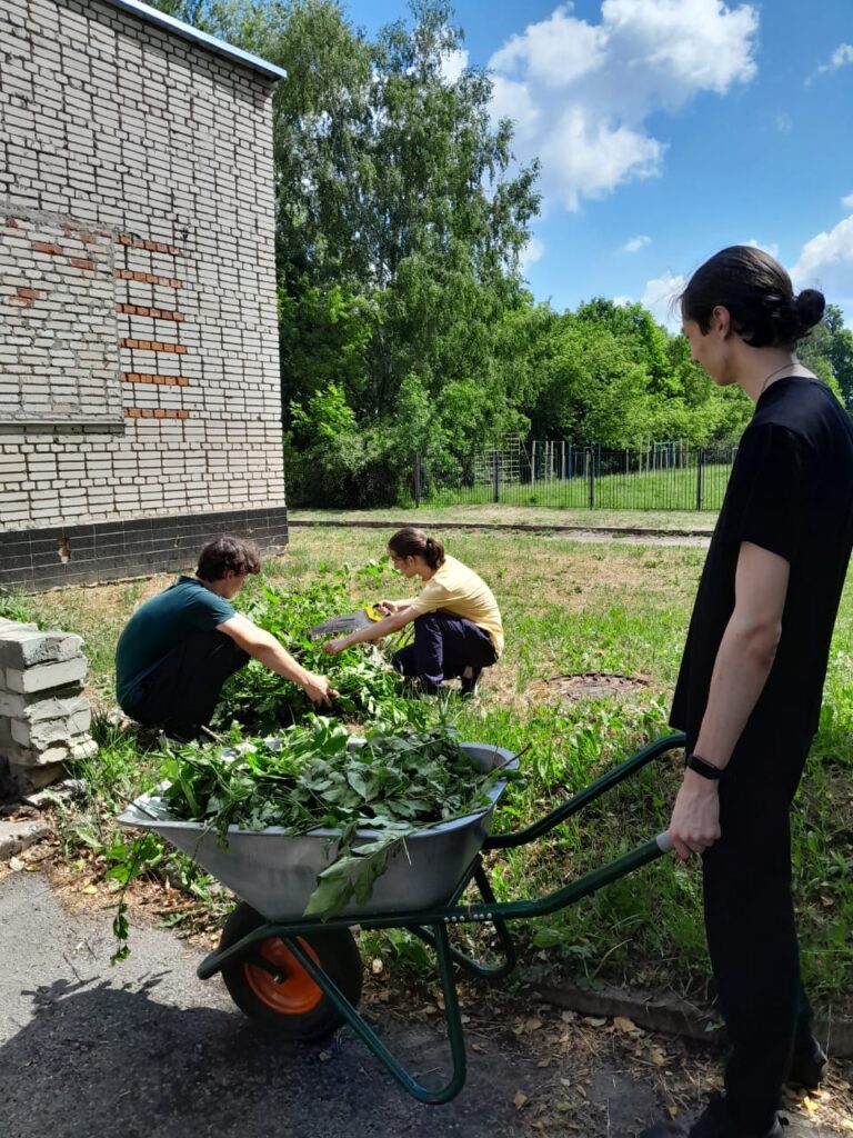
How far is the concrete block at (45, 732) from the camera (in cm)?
417.2
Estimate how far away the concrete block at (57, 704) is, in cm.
417.6
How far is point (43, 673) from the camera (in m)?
4.09
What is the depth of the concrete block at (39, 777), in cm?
419.5
